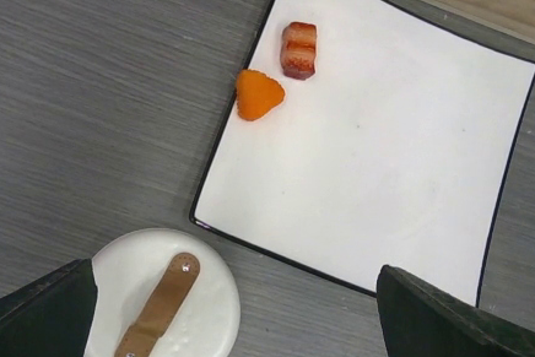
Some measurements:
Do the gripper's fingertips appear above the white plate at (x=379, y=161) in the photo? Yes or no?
no
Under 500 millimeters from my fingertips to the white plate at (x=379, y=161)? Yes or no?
yes
